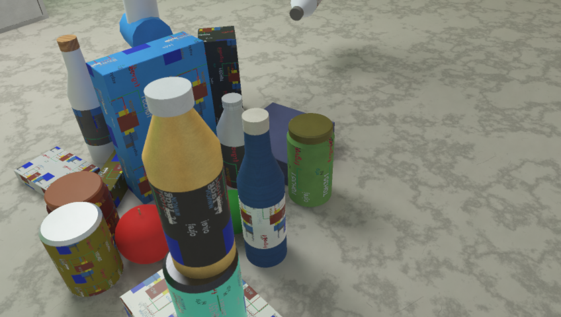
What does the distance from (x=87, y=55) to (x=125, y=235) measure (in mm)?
814

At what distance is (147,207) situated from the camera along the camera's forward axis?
0.579m

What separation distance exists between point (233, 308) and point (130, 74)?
35.7 cm

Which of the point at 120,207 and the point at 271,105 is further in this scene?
the point at 271,105

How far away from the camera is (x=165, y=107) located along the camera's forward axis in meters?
0.261

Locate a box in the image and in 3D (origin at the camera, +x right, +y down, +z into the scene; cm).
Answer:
[221,63], at (-11.1, -17.9, 79.1)

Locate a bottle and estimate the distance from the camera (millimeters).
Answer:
[187,181], 283 millimeters

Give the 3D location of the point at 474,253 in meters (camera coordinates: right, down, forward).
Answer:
(0.273, 0.134, 0.592)

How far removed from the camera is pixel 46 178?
0.718 m

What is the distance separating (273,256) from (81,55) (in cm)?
45.1

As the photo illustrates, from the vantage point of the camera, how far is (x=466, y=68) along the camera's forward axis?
41.06 inches

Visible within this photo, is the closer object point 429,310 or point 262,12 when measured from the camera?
point 429,310

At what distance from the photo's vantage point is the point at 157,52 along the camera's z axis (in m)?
0.601

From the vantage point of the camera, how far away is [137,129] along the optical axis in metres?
0.619

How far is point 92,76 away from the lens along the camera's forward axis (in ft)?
1.922

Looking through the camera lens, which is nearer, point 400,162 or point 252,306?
point 252,306

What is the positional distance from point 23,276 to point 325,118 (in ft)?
1.583

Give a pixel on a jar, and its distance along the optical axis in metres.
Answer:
[310, 159], 0.609 metres

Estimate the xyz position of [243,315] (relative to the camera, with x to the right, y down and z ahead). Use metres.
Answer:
(-0.036, 0.151, 0.403)

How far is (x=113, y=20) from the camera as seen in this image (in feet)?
4.601
